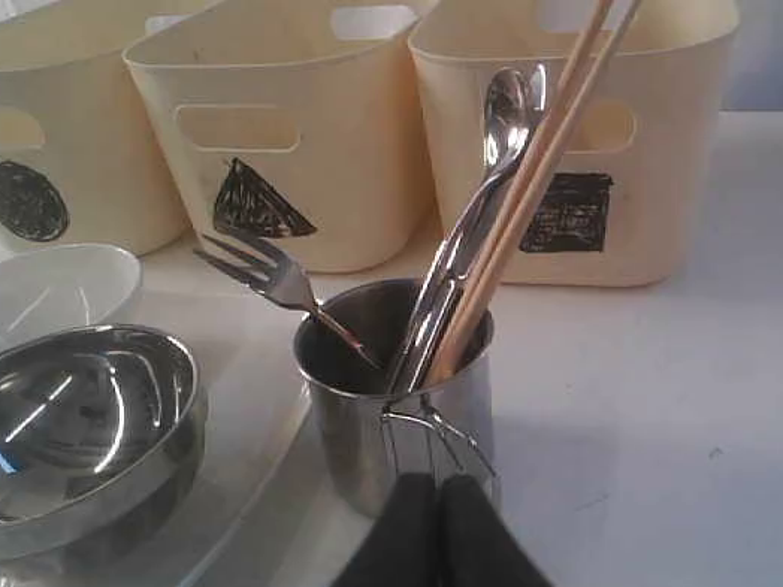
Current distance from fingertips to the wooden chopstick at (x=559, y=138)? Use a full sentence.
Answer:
Measured at the fingertips, my distance to the wooden chopstick at (x=559, y=138) is 20 centimetres.
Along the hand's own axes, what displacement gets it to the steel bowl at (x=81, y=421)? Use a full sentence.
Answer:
The hand-frame displacement from the fingertips to the steel bowl at (x=81, y=421) is 14 centimetres to the left, 7 centimetres down and 17 centimetres forward.
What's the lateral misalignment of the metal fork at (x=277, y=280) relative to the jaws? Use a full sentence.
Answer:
In the left-right direction, the metal fork at (x=277, y=280) is displaced from the claw by 5 centimetres to the left.
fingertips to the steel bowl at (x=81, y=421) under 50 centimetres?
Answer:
Yes.
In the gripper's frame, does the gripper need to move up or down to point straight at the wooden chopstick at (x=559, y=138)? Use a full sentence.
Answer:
To aim directly at the wooden chopstick at (x=559, y=138), the end effector must shift, in its own frame, up.
